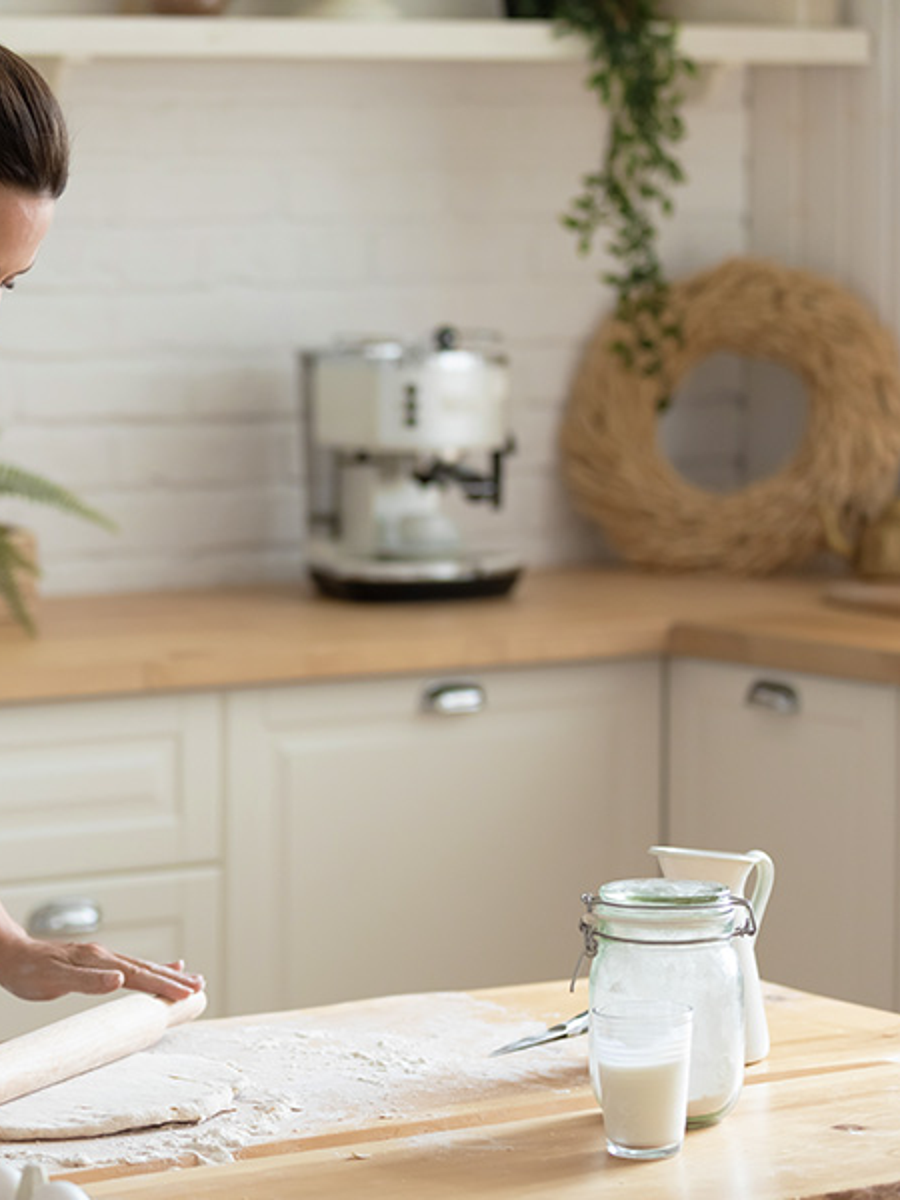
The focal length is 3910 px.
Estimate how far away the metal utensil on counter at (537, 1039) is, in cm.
273.9
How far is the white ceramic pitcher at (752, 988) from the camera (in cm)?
266.3
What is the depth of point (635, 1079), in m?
2.512
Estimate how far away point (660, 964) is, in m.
2.536
